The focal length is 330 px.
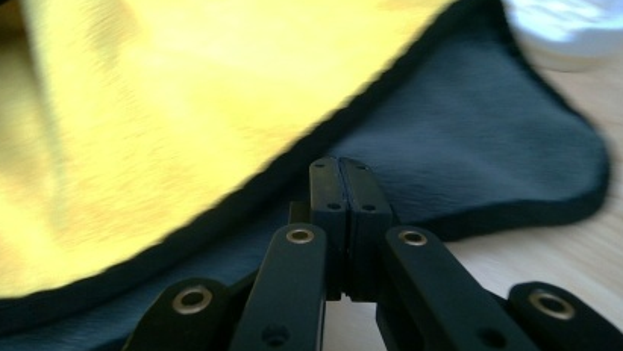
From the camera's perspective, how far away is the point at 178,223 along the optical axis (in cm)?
10.2

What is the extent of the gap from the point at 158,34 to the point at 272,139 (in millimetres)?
85

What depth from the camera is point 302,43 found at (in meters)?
0.155

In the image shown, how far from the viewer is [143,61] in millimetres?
138

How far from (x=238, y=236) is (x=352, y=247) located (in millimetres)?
41

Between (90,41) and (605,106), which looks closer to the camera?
(90,41)

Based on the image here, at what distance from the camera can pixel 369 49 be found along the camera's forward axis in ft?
0.478

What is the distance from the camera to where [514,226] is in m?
0.105

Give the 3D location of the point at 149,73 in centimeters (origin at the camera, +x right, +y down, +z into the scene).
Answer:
(-6.7, -4.2, 13.5)

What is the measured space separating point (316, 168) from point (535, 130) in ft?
0.311

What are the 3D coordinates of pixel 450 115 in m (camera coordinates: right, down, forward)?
(0.056, -0.024, 0.133)

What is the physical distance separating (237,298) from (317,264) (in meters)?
0.016

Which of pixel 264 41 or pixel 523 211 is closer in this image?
pixel 523 211

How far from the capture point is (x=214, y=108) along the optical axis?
12.8cm

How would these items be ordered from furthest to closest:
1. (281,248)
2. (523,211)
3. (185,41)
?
1. (185,41)
2. (523,211)
3. (281,248)

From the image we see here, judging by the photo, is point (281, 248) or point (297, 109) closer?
point (281, 248)

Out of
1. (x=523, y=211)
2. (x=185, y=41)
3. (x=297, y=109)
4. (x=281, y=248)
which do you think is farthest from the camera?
(x=185, y=41)

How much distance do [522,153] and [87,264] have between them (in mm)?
150

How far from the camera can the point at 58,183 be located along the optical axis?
0.112m

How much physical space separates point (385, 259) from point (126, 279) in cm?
7.1

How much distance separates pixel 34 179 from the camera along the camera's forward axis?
115mm

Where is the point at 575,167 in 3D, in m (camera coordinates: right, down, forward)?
(0.096, -0.003, 0.119)

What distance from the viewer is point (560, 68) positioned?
168mm
